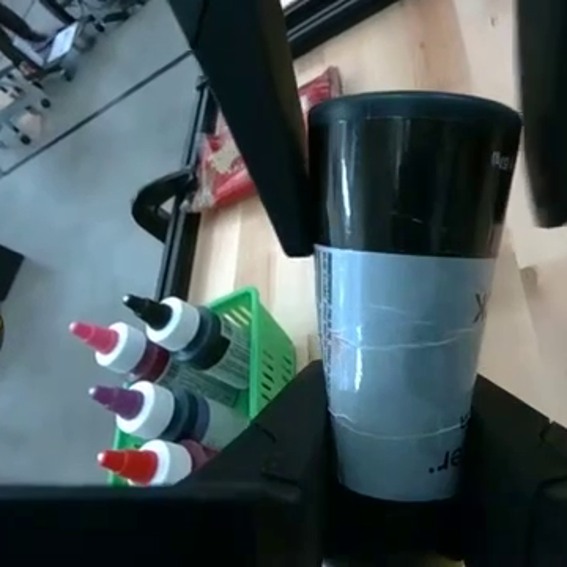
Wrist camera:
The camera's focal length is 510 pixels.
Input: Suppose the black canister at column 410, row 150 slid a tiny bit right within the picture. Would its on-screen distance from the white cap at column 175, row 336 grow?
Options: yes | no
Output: yes
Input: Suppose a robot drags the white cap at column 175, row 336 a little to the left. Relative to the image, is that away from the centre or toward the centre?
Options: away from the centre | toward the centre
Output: away from the centre
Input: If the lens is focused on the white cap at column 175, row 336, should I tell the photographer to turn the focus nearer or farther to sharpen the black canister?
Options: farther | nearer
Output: nearer
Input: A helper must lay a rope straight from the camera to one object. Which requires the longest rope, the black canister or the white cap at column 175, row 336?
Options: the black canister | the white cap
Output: the white cap
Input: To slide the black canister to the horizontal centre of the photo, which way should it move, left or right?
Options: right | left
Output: left
